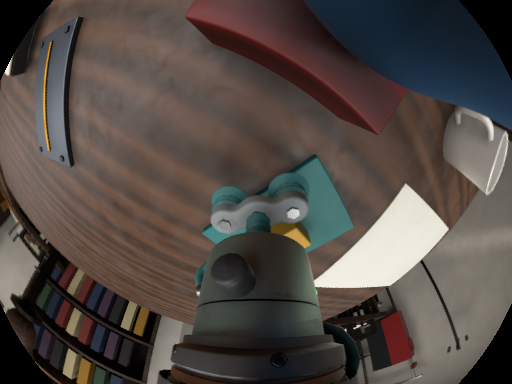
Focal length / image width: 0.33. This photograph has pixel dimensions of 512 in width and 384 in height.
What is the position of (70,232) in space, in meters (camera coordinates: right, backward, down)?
(-0.520, -0.251, 0.113)

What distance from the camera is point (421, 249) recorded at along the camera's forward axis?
0.261 metres

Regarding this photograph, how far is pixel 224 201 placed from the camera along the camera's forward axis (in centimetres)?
12.0

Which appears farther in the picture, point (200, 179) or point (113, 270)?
point (113, 270)

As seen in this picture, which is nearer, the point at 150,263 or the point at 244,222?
the point at 244,222

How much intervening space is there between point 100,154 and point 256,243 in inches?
8.83

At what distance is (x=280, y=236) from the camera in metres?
0.067

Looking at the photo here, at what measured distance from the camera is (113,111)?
119 mm

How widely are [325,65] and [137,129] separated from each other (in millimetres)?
171

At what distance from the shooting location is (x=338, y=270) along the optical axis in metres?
0.262

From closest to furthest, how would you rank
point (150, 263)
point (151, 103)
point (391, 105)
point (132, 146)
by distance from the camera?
point (391, 105) < point (151, 103) < point (132, 146) < point (150, 263)

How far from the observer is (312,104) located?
125 mm

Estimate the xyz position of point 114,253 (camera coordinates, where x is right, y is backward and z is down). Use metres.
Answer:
(-0.318, -0.266, 0.138)

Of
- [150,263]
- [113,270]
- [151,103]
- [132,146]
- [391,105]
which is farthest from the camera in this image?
[113,270]

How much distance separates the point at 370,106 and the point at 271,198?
0.086 m

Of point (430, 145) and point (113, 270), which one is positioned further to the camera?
point (113, 270)

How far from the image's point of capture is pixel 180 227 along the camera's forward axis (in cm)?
20.5

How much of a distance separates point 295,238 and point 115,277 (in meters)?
0.571

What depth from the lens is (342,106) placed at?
8.3 centimetres

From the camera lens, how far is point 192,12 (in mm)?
45

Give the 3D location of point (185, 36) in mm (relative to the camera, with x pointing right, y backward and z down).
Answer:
(-59, -89, -131)

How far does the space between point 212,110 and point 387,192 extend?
224mm

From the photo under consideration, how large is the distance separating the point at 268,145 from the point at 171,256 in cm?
23.7
